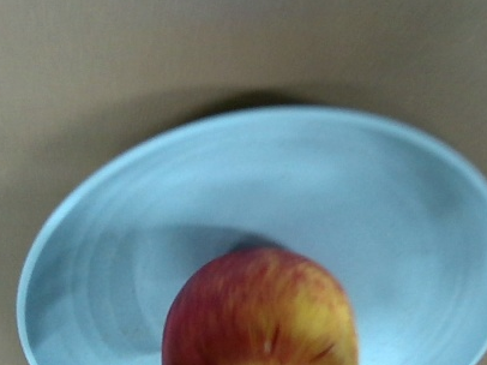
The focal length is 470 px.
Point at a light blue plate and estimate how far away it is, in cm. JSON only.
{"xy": [421, 219], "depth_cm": 19.0}
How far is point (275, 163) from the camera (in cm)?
16.6
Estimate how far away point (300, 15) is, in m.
0.146
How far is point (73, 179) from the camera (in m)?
0.167
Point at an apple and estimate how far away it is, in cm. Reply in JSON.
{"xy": [258, 352], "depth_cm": 14.3}
